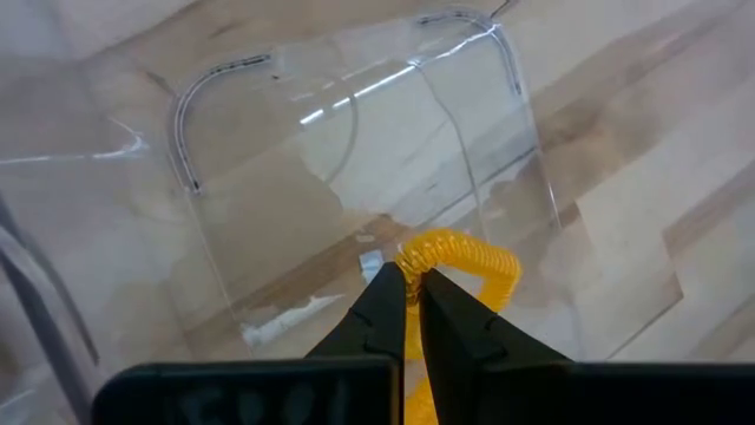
- to reach the orange spring keychain near (x=464, y=256) do the jaws go right?
- Yep
- Give me the range from the camera to the orange spring keychain near (x=464, y=256).
- 11.1 centimeters
